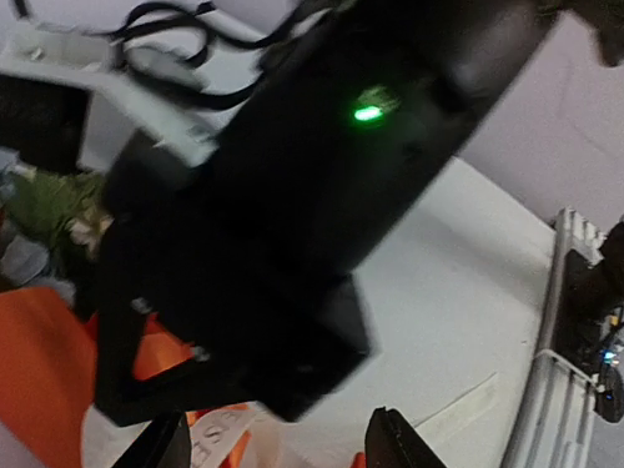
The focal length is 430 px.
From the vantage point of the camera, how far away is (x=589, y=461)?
334 millimetres

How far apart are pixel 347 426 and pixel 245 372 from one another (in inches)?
9.79

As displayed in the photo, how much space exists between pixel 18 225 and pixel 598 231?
2.469 feet

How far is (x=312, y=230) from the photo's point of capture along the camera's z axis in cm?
9.7

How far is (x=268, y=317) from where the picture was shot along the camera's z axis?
0.295 feet

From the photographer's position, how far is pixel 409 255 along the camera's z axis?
45.2 centimetres

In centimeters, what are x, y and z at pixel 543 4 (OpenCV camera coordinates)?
(6.0, -5.7, 8.6)

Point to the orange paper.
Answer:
(14,357)

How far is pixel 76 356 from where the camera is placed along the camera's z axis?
184 millimetres

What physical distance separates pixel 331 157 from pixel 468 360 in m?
0.358

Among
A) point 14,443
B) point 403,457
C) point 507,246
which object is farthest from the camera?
point 507,246

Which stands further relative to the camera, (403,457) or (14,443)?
(14,443)

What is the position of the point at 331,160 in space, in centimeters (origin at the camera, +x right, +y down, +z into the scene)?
(0.4, -1.6, 9.3)

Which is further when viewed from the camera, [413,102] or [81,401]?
[81,401]

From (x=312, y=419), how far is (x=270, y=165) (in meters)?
0.262

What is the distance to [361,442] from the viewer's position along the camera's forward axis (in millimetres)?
304

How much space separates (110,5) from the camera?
540 mm

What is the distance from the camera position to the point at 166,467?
0.246 ft
